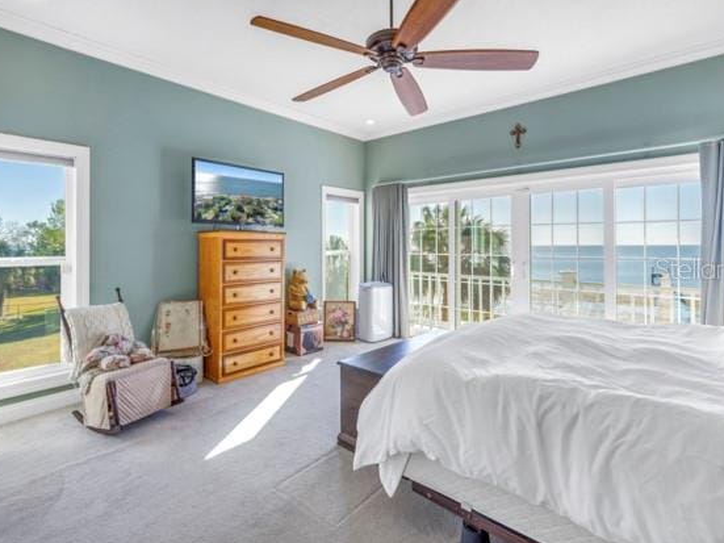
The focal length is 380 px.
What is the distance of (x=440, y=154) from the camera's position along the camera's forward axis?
4.75 m

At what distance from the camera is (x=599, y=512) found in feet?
3.69

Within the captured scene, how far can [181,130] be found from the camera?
3.60m

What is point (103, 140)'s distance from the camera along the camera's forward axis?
10.2 ft

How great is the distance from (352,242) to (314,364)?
6.98ft

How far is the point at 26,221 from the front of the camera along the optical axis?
2.87 metres

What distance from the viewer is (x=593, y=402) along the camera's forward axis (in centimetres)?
126

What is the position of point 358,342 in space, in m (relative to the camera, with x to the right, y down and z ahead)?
(-0.06, 0.94, 4.99)

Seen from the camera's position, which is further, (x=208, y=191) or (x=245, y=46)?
(x=208, y=191)

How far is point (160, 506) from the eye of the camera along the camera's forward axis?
6.04ft

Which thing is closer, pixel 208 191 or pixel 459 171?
pixel 208 191

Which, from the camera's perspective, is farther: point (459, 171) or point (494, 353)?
point (459, 171)

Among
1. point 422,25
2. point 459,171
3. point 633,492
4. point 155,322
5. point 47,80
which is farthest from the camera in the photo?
point 459,171

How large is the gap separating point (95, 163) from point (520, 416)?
3529 mm

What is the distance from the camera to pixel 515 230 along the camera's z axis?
168 inches

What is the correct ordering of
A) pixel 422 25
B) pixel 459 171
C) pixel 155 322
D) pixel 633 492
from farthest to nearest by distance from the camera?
1. pixel 459 171
2. pixel 155 322
3. pixel 422 25
4. pixel 633 492

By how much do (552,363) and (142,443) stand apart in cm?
247

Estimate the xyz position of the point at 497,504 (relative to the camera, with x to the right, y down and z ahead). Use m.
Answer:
(0.51, 0.88, 1.44)

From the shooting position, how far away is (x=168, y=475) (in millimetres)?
2090

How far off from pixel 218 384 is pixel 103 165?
2.13 meters

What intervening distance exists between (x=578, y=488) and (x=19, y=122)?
12.8ft

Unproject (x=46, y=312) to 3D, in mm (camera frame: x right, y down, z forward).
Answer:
(-2511, 323, 2980)

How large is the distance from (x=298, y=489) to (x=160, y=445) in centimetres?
105
